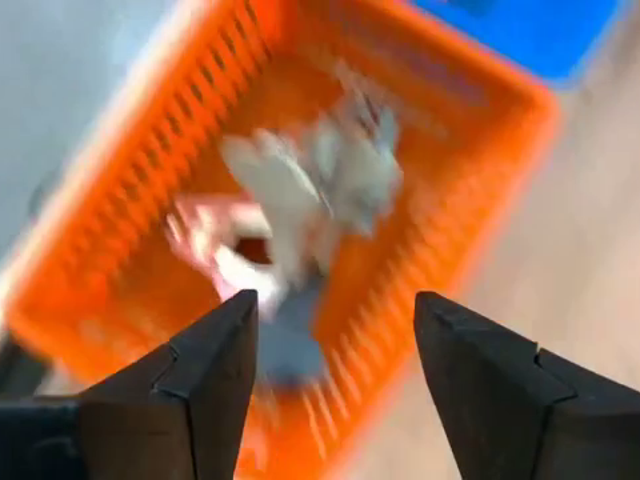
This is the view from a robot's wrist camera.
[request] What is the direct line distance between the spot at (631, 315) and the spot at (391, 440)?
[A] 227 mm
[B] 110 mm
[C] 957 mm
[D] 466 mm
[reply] [B] 110 mm
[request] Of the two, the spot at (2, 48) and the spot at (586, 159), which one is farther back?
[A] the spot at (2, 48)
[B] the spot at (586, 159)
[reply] [A] the spot at (2, 48)
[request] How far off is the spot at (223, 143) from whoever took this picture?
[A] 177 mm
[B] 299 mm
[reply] [A] 177 mm
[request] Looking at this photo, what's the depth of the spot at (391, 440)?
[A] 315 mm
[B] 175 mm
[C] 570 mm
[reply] [B] 175 mm
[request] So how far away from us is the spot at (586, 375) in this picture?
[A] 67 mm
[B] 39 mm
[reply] [A] 67 mm
